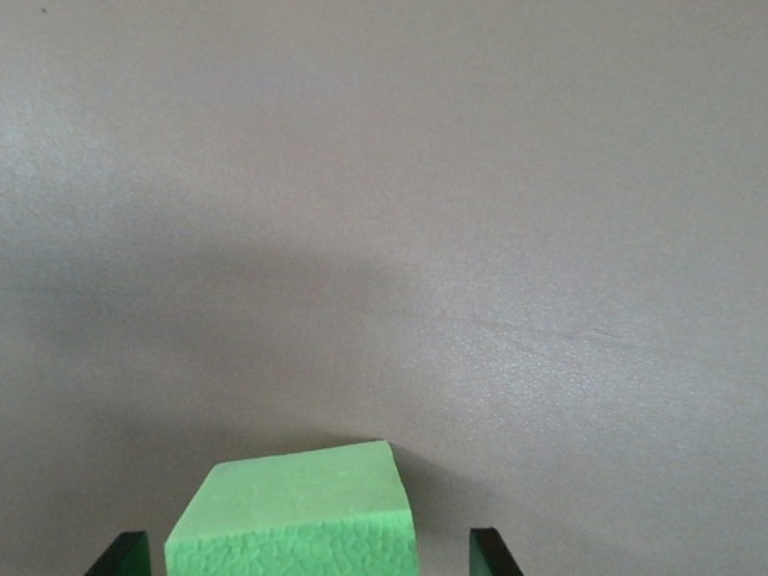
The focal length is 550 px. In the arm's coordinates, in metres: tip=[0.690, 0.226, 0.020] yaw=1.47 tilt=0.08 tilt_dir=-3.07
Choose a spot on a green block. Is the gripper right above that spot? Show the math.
Green block: pixel (295, 571)
Spot straight below the gripper: (311, 537)
Error right in the image ≈ -0.001 m
Error up in the image ≈ 0.007 m (as if seen from straight overhead; perspective puts the point's pixel below the landing spot)
Image right, in the arm's axes = (cos(yaw), sin(yaw)) = (cos(1.47), sin(1.47)) = (0.101, 0.995)
Image up, in the arm's axes = (-sin(yaw), cos(yaw)) = (-0.995, 0.101)
Move = error right × image right + error up × image up = -0.001 × (0.101, 0.995) + 0.007 × (-0.995, 0.101) = (-0.007, 0.000) m
Target = tip + move = (0.690, 0.226) + (-0.007, 0.000) = (0.683, 0.226) m
Length of the move = √((-0.007)² + 0.000²) = 0.007 m
Lined up (within 0.02 m)? 0.007 < 0.02, so yes
